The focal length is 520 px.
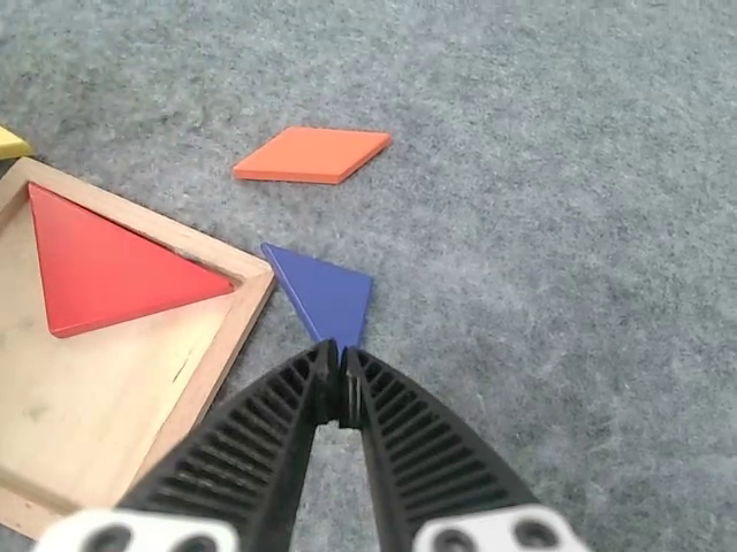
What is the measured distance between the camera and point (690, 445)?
0.215 metres

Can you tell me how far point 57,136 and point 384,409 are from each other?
0.715ft

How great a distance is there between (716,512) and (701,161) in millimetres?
170

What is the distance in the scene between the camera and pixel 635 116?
0.279 meters

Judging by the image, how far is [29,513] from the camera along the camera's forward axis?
0.594 feet

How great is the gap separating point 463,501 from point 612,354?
0.564 feet

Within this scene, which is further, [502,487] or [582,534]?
[582,534]

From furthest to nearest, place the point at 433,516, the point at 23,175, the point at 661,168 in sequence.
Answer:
the point at 661,168, the point at 23,175, the point at 433,516

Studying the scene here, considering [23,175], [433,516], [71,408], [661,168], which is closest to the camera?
[433,516]

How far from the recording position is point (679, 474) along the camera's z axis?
21.1cm

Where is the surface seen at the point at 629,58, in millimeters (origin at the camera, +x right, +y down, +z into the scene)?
(149, -120, 294)

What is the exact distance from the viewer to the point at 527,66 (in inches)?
11.25

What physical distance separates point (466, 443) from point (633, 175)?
221mm

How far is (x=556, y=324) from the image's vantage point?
9.07 inches

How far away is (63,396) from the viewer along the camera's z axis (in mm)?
199

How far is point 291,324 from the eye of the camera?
0.720 ft

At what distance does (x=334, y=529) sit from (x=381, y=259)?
110 millimetres

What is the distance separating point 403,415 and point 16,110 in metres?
0.244

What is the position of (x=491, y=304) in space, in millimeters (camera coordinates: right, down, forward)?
(56, 14, 231)

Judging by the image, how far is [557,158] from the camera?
26.5 cm

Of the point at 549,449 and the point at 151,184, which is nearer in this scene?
the point at 549,449

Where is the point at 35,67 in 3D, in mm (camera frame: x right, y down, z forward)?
(-160, -100, 256)
